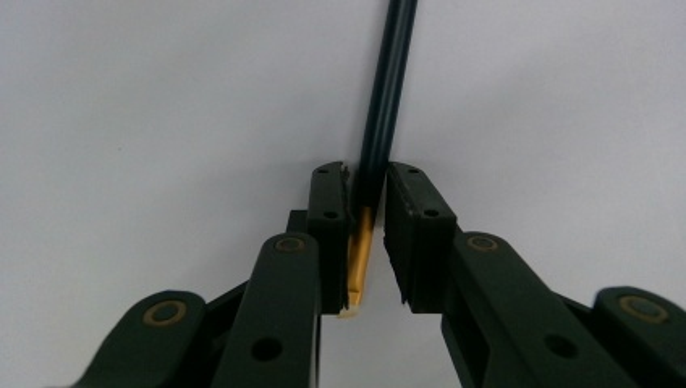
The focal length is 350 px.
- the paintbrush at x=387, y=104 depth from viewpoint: 3.8 inches
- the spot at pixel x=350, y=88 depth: 3.9 inches
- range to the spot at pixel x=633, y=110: 4.3 inches
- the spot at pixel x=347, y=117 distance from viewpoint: 4.0 inches
